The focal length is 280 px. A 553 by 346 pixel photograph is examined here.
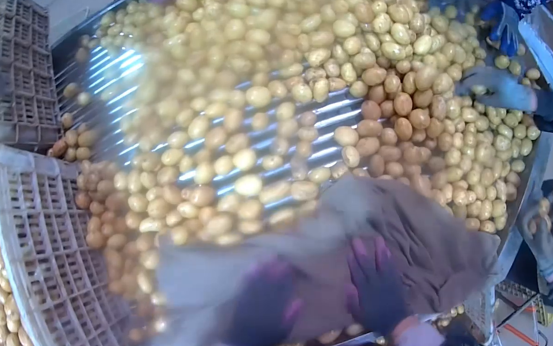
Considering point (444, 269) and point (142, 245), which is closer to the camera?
point (444, 269)

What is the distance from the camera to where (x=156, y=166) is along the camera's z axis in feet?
1.727

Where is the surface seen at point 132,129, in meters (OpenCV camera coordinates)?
(-0.302, -0.099, 0.540)

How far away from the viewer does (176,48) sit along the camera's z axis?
20.11 inches

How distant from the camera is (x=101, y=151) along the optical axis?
0.551 meters

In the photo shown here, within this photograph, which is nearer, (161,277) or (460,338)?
(460,338)

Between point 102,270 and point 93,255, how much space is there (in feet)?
0.149

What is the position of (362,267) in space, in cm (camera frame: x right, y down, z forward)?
(14.9, 16.1, 45.5)

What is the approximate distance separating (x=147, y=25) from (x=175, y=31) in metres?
0.099

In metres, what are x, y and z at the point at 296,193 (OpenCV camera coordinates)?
(0.036, 0.036, 0.503)

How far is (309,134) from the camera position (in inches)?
20.21

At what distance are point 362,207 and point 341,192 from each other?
0.045 m

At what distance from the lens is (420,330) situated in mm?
364

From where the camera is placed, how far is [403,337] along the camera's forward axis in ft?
1.189

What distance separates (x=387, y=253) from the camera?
0.456 metres

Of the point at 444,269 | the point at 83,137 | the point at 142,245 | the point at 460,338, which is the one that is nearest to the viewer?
the point at 460,338

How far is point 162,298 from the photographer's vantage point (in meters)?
0.471

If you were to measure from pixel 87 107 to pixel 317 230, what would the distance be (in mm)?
605

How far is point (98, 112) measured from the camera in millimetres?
567

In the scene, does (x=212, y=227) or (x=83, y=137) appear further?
(x=83, y=137)

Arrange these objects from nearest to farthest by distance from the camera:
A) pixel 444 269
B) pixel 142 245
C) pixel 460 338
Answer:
pixel 460 338 < pixel 444 269 < pixel 142 245

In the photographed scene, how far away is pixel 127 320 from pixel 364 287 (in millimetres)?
506

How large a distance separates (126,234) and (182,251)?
0.446 feet
